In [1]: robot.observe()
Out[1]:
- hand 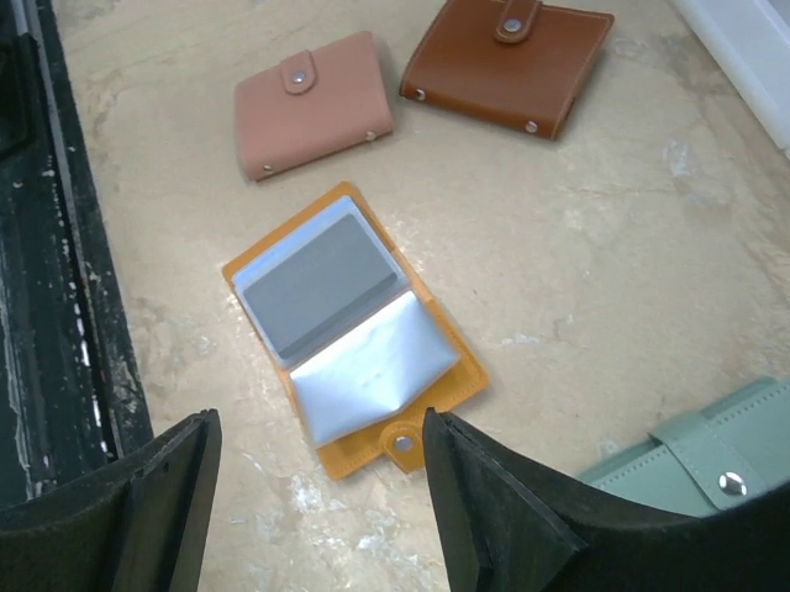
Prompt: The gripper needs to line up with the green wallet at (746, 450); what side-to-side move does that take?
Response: 182 mm right.

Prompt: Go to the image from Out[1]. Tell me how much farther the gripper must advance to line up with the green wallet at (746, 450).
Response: Approximately 39 mm.

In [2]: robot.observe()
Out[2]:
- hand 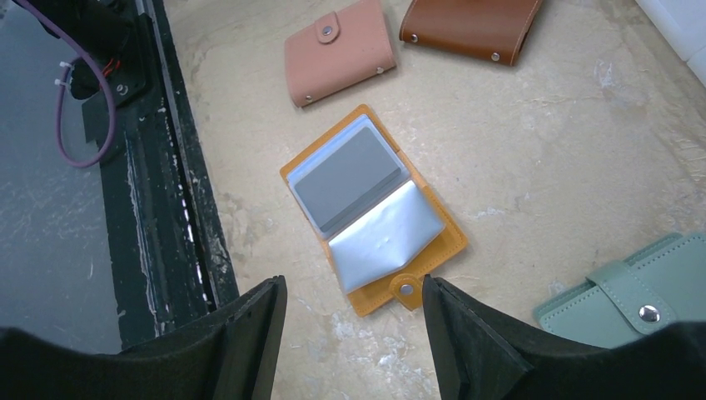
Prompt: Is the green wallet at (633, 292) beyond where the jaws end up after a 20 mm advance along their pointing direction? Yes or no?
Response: Yes.

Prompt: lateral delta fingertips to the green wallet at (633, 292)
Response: 163 mm right.

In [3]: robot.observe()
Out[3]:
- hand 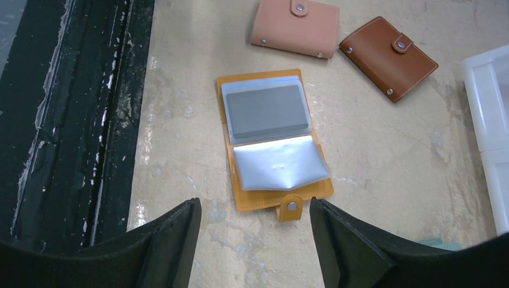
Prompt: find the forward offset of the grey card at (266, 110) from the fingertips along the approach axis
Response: Approximately 162 mm.

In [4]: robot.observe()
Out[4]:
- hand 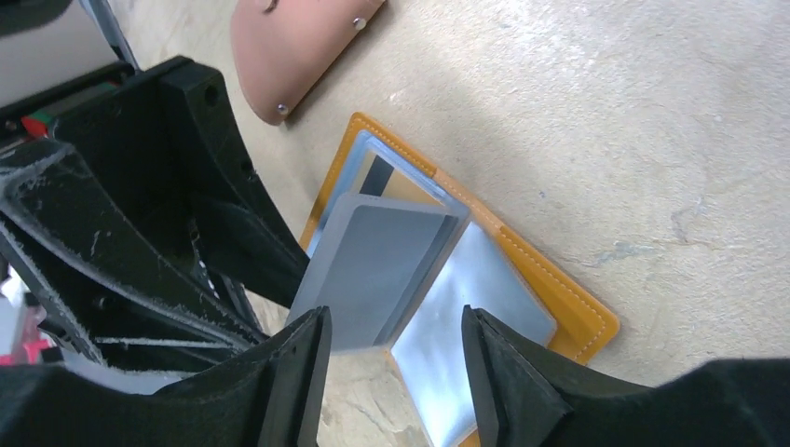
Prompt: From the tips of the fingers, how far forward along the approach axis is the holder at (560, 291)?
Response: Approximately 14 mm.

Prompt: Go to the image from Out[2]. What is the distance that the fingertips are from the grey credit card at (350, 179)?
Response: Approximately 174 mm.

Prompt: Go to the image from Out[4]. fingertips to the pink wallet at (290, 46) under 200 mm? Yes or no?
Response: Yes.

